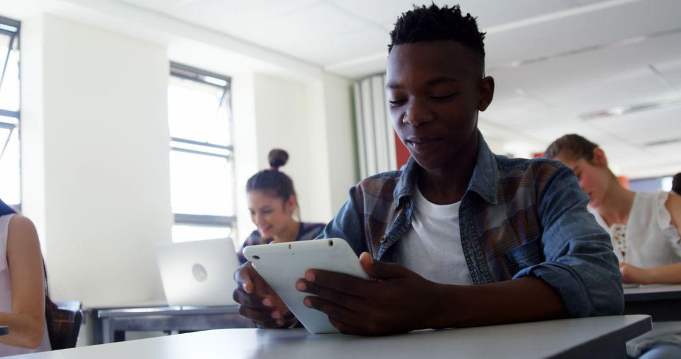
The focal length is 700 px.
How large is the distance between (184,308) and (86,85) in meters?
1.91

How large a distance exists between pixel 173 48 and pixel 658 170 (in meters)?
12.0

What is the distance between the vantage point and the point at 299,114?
5.93 meters

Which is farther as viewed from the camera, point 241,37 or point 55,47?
point 241,37

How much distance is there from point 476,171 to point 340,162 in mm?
4756

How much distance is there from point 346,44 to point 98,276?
2463 millimetres

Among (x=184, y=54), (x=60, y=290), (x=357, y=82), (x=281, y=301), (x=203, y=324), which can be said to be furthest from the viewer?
(x=357, y=82)

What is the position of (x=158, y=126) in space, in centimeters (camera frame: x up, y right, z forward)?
(35, -119, 458)

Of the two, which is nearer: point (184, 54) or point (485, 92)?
point (485, 92)

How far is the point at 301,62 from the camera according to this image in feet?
18.5

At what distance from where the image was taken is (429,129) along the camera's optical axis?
119 centimetres

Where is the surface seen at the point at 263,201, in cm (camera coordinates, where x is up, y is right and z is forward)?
(-11, -38, 349)

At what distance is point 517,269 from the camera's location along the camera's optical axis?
1.22 m

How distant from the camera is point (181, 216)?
4.95 meters

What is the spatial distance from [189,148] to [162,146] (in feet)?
1.72

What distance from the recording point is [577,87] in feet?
23.2

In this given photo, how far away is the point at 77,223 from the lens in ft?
13.0

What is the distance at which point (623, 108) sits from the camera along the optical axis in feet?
26.7

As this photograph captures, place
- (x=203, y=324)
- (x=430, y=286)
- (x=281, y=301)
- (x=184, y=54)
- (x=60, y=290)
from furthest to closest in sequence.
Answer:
(x=184, y=54) → (x=60, y=290) → (x=203, y=324) → (x=281, y=301) → (x=430, y=286)

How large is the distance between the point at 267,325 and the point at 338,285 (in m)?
0.32

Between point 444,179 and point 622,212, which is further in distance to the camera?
point 622,212

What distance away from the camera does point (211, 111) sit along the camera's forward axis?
5.43m

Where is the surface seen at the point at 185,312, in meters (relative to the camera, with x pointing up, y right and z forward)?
(-0.52, -0.61, 2.73)
